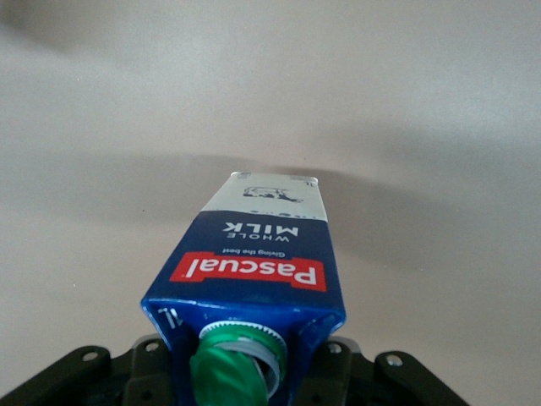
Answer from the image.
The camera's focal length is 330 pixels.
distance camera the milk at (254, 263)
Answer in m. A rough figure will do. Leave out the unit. 0.13
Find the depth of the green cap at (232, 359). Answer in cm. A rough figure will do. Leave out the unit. 11
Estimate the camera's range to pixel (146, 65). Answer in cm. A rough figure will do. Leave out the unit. 35
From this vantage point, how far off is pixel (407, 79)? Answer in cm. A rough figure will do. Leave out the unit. 34
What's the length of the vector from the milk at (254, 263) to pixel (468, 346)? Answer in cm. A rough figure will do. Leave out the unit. 45
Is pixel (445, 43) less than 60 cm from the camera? Yes.
